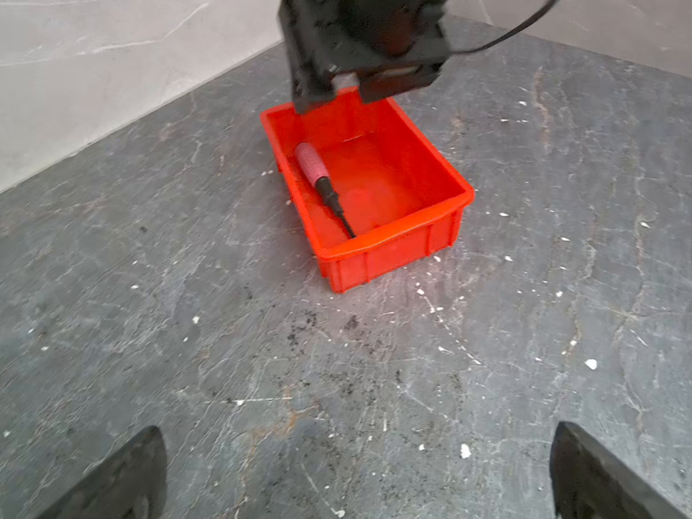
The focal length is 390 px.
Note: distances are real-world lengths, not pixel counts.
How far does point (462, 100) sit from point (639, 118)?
212 mm

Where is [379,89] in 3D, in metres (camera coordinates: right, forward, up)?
(0.025, 0.276, 0.117)

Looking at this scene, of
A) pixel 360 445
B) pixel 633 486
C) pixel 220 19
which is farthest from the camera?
pixel 220 19

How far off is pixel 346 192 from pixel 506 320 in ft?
0.637

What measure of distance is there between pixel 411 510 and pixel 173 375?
7.41 inches

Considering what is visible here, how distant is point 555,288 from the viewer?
1.045 feet

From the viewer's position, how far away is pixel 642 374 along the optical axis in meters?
0.272

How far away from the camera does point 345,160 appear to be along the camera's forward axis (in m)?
0.437

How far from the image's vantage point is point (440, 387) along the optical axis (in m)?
0.278

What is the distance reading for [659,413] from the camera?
25.6 centimetres

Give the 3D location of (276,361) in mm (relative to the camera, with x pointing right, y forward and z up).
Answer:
(-52, 299, -71)

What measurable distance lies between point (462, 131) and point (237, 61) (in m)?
0.384

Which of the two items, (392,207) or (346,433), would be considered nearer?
(346,433)

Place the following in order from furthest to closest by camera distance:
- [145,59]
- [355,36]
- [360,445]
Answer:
[145,59]
[360,445]
[355,36]

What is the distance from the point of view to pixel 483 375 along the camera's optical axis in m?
0.280

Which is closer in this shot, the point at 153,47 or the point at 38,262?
the point at 38,262

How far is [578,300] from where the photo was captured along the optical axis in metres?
0.310

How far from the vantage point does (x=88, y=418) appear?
284 millimetres

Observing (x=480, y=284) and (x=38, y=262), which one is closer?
(x=480, y=284)

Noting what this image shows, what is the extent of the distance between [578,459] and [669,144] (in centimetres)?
49.0

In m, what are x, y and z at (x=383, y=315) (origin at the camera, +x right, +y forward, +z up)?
(0.031, 0.316, -0.042)

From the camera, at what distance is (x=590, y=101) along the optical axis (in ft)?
1.572

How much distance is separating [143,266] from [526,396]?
1.108 ft
